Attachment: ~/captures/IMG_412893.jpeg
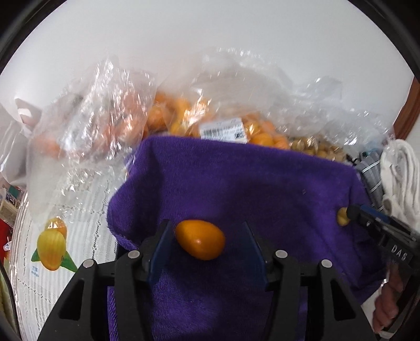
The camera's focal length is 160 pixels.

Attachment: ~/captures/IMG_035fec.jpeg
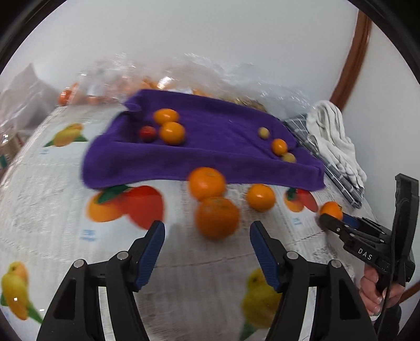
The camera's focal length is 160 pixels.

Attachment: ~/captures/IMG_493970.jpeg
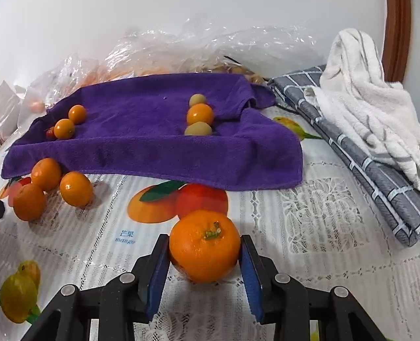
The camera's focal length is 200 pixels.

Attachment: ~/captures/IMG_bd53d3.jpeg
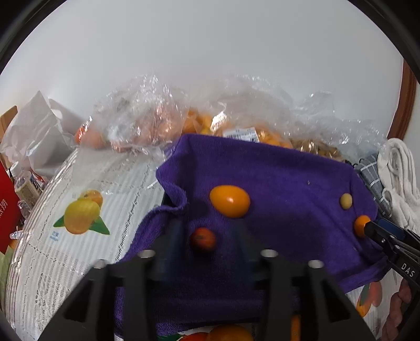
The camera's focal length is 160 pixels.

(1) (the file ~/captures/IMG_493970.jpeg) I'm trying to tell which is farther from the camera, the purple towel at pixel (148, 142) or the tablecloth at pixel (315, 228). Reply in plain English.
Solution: That would be the purple towel.
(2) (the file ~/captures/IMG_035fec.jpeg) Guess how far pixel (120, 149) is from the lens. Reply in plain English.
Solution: It's roughly 142 mm from the lens.
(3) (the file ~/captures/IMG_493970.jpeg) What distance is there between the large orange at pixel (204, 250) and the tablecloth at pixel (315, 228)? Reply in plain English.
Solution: Looks like 97 mm.
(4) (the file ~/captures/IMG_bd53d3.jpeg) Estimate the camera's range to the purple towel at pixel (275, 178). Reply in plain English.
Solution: I'd say 219 mm.
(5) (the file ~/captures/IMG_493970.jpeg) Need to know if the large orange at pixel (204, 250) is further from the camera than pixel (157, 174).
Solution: no
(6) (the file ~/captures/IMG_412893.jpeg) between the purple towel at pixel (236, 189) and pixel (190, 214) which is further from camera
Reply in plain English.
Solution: The purple towel at pixel (236, 189) is the more distant one.
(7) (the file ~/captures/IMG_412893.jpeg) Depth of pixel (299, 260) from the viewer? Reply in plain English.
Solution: The depth is 135 mm.
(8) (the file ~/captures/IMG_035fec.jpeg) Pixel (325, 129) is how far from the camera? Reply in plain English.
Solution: Approximately 346 mm.
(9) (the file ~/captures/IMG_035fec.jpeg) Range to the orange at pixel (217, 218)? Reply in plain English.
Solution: Close to 130 mm.
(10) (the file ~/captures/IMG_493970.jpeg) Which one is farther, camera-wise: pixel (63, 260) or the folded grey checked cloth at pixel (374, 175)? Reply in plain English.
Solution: The folded grey checked cloth at pixel (374, 175) is more distant.
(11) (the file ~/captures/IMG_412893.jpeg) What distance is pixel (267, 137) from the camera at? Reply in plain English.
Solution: Approximately 208 mm.
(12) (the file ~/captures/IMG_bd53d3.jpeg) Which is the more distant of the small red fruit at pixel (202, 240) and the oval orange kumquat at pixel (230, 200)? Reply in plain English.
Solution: The oval orange kumquat is further away.
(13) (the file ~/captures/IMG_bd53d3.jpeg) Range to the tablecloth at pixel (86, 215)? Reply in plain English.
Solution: The camera is 146 mm from the tablecloth at pixel (86, 215).
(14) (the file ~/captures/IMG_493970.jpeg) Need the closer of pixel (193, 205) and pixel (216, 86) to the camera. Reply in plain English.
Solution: Closer: pixel (193, 205)
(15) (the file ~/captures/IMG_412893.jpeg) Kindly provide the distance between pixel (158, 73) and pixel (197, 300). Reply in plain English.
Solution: Close to 278 mm.
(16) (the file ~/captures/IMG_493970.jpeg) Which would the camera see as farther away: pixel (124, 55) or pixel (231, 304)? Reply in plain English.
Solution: Pixel (124, 55) sits farther back.
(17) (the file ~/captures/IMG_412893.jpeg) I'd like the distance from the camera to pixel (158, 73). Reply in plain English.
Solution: Depth: 190 mm.
